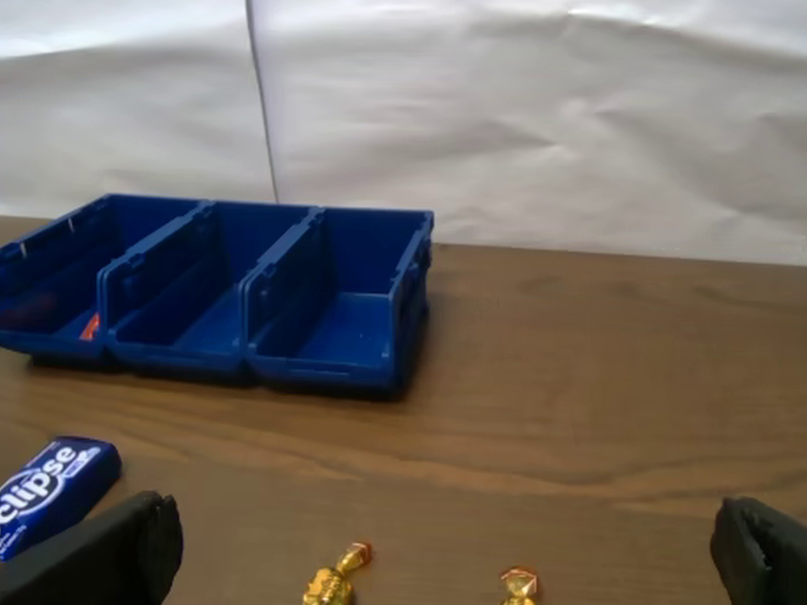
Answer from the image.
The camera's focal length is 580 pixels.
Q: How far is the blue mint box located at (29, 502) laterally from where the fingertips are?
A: 21.3 centimeters left
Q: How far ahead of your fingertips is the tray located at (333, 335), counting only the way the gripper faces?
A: 32.4 centimeters
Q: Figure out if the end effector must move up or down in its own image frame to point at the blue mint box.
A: down
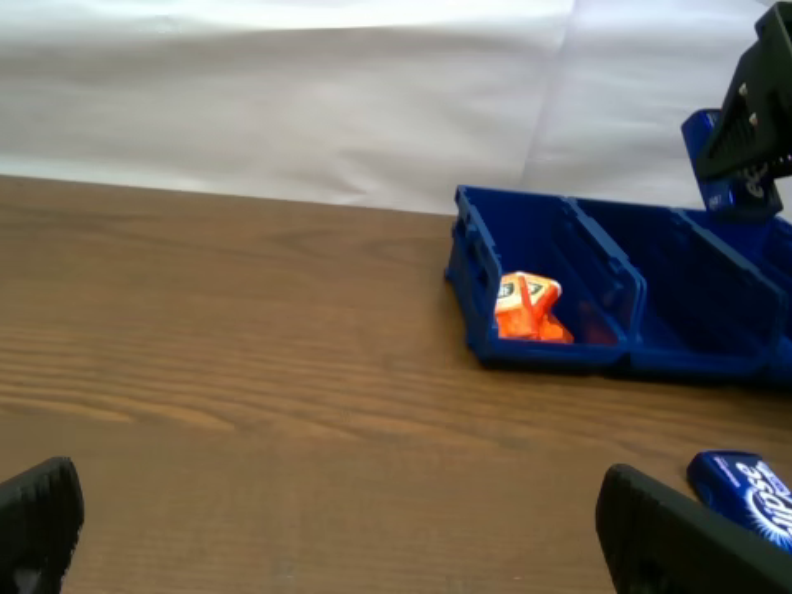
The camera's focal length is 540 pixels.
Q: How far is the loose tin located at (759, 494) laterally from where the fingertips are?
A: 22.0 centimeters right
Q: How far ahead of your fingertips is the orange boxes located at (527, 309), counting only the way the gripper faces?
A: 28.0 centimeters
